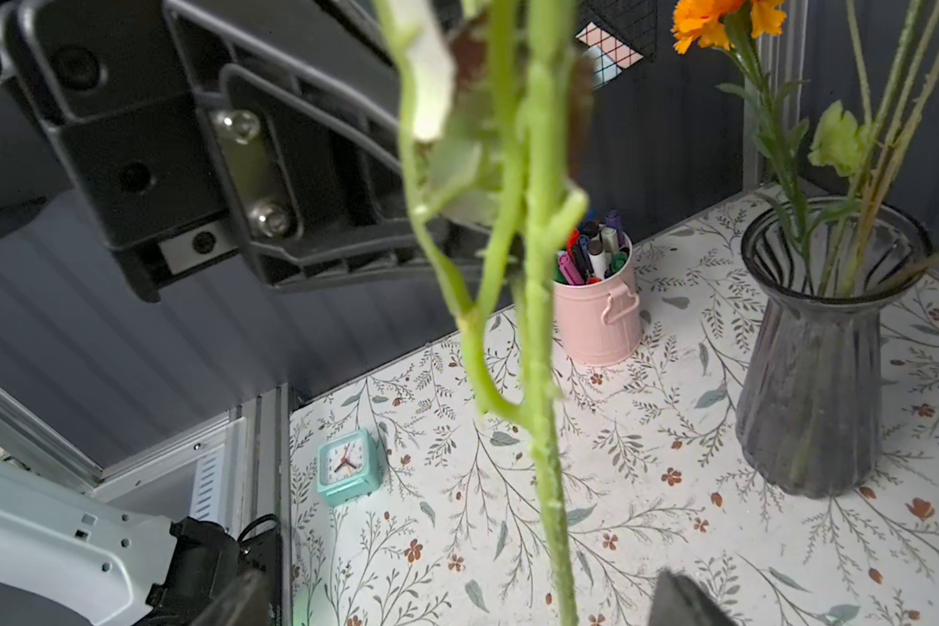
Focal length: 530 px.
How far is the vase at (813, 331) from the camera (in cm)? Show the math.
Real size ≈ 20.8 cm
Opposite edges: (775, 485), (842, 221)
Size in the image = √((842 - 775)² + (485 - 221)²) = 272 px
Distance from the camera = focal length × real size / size in the image = 530 × 20.8 / 272 = 40.5 cm
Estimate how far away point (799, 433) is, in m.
0.39
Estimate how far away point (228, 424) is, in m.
0.72
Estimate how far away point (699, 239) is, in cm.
67.8
